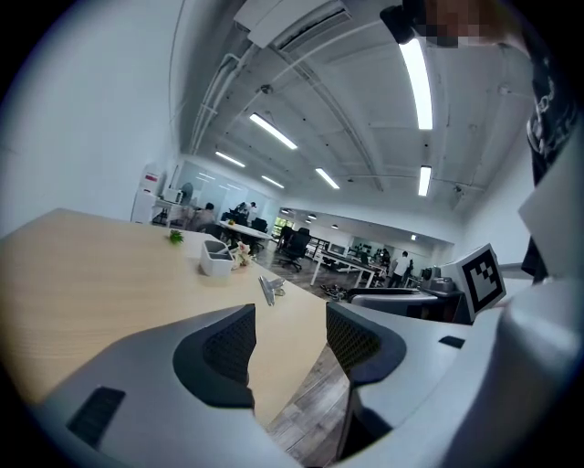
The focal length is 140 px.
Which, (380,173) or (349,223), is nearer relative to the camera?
(380,173)

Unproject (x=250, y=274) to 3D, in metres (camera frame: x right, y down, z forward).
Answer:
(-0.166, 0.156, 0.547)

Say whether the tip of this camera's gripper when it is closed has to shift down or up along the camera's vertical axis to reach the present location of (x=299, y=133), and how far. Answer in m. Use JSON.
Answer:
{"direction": "up", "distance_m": 3.022}

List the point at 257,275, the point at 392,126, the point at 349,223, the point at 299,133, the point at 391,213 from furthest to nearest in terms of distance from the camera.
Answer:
1. the point at 349,223
2. the point at 391,213
3. the point at 299,133
4. the point at 392,126
5. the point at 257,275

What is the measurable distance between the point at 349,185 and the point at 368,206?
114.3 cm

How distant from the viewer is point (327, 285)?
3.025 meters

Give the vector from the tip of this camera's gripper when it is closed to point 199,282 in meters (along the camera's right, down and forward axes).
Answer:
(-0.274, 0.081, 0.239)

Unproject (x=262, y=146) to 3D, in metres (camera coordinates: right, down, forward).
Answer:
(-1.095, -3.458, 4.704)

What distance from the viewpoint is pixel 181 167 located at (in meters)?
4.171

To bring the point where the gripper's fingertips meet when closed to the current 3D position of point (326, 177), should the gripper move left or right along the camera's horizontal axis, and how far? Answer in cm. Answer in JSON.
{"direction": "right", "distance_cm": 106.7}

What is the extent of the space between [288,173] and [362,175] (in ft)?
10.876

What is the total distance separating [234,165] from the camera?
5.115 metres

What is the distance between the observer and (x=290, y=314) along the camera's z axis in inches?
14.15

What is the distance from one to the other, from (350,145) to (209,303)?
168.80 inches

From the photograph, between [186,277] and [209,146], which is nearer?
[186,277]

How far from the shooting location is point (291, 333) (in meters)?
0.284

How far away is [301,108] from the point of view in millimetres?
2488

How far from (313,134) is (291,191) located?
293.7 cm

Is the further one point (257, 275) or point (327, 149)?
point (327, 149)

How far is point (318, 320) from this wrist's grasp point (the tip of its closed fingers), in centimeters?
32.4

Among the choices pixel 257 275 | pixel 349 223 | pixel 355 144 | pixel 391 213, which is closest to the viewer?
pixel 257 275

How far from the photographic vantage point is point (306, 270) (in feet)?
13.069

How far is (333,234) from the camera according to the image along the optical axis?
17.559 ft

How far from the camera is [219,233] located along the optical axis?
7.286 ft

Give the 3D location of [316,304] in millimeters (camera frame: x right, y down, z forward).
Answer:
(90, 243, 461)

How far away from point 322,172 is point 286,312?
403.4 centimetres

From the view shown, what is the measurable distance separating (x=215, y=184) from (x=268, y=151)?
2459mm
